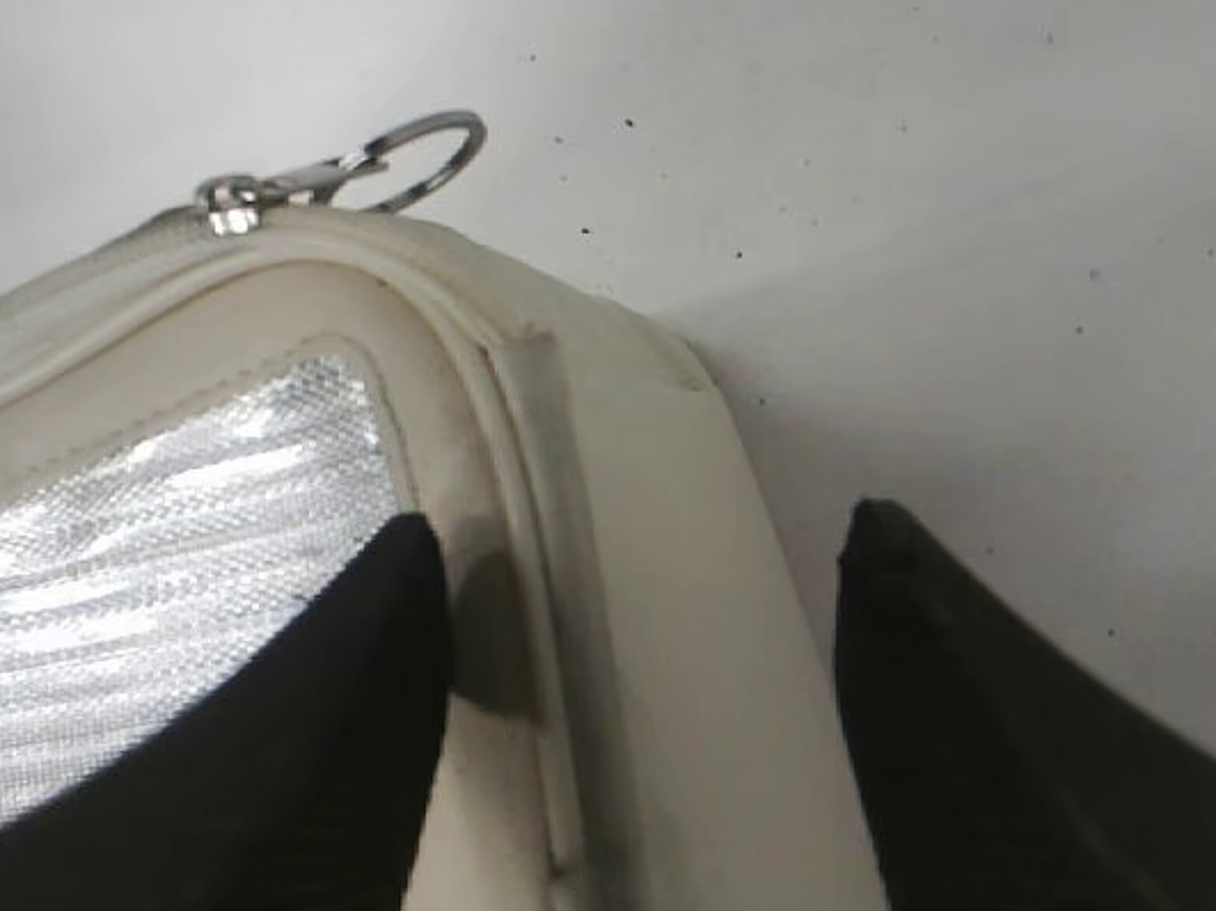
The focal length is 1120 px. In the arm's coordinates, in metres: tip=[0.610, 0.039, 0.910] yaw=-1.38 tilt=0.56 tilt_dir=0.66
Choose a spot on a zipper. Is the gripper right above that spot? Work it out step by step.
Zipper: at (232, 207)
Going straight down, the gripper lands at: (796, 519)
Offset right in the picture ≈ -0.050 m
Offset up in the picture ≈ 0.046 m
Picture right, in the arm's axes = (cos(yaw), sin(yaw)) = (cos(-1.38), sin(-1.38)) = (0.190, -0.982)
Picture up, in the arm's axes = (-sin(yaw), cos(yaw)) = (0.982, 0.190)
Move = offset right · picture right + offset up · picture up = -0.050 · (0.190, -0.982) + 0.046 · (0.982, 0.190) = (0.036, 0.058) m
Target = tip + move = (0.610, 0.039) + (0.036, 0.058) = (0.646, 0.097) m
Distance to move = √(0.036² + 0.058²) = 0.068 m
Lined up (within 0.02 m)? 0.068 ≥ 0.02, so no
